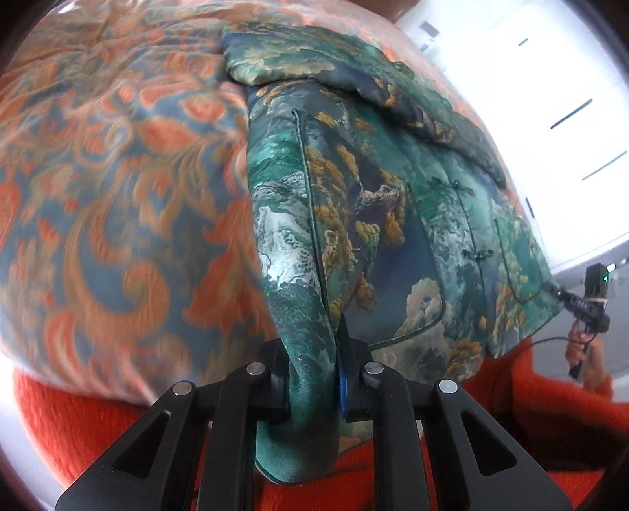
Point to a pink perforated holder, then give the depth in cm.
not found
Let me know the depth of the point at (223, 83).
18.1 centimeters
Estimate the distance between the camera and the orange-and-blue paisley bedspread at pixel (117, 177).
11.1 centimeters
